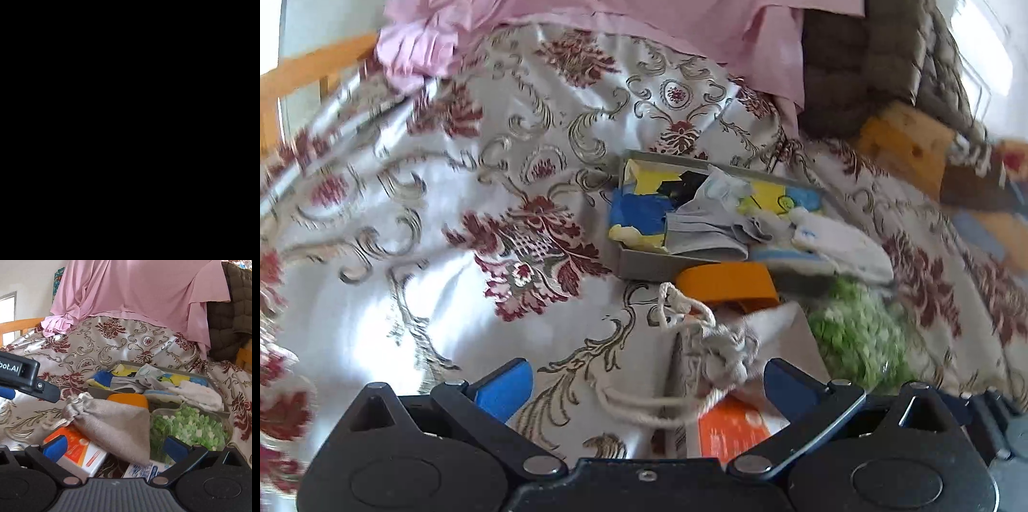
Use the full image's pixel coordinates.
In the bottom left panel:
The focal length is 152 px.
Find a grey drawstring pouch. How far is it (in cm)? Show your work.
Pixel: (114, 423)
Opposite edges: (63, 418), (149, 438)
Size in pixels = sqrt((149 - 63)**2 + (438 - 418)**2) = 88 px
Real size ~ 13.2 cm
Distance from the camera = focal length * real size / size in pixels = 152 * 13.2 / 88 = 22.8 cm
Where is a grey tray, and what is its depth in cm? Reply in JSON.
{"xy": [93, 388], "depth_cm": 36.6}
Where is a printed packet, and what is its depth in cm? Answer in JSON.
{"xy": [141, 469], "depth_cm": 18.9}
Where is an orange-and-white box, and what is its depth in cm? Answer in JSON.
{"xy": [75, 448], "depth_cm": 18.7}
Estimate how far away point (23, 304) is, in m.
1.069
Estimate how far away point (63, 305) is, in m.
0.967
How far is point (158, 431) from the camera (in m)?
0.241
